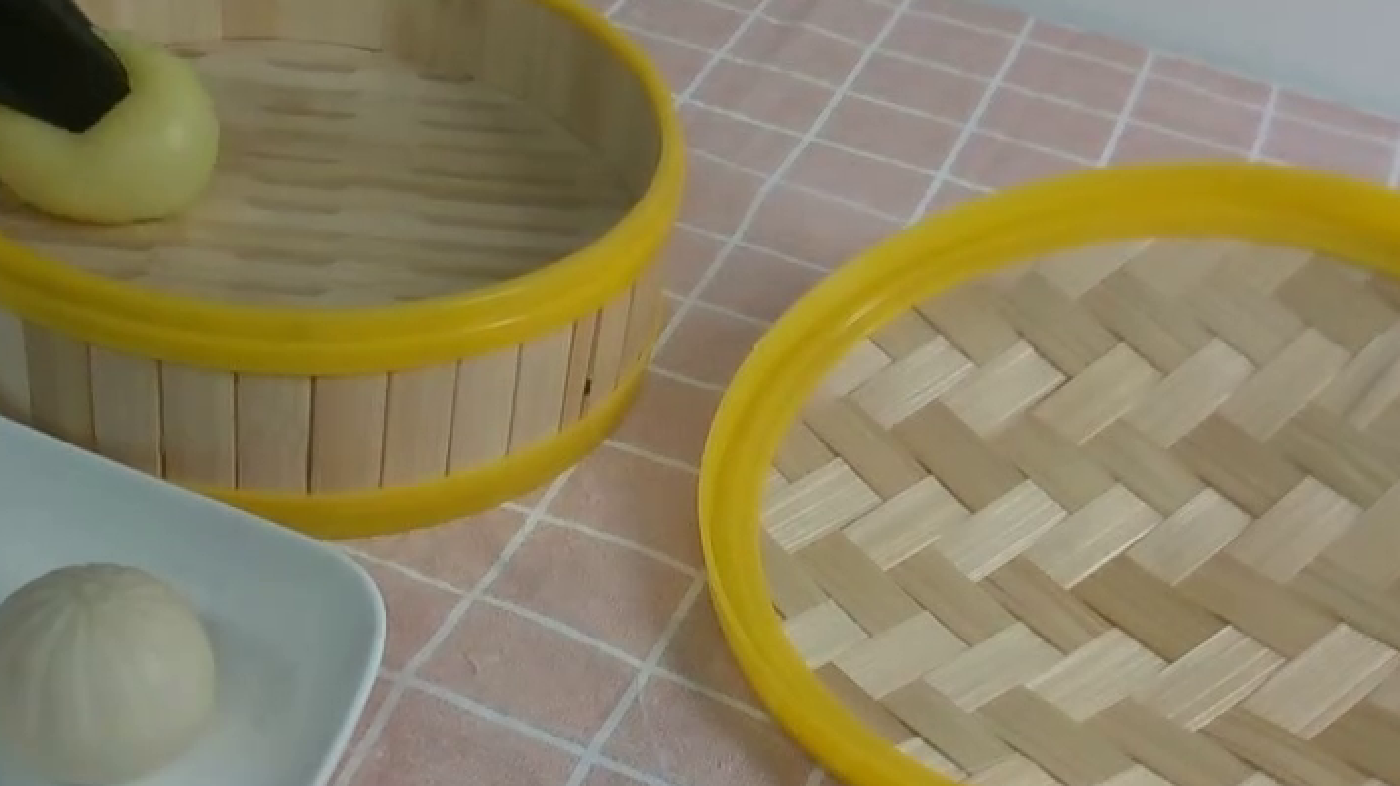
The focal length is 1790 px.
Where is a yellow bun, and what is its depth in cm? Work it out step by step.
Location: (123, 171)
Edge pixels: (14, 192), (204, 90)
Apparent size = sqrt((204 - 14)^2 + (192 - 90)^2) = 216 px
Actual size ≈ 6.1 cm
Distance = focal length * actual size / apparent size = 1790 * 6.1 / 216 = 50.6 cm
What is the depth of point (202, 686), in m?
0.392
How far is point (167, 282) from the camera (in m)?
0.494
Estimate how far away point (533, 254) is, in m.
0.520
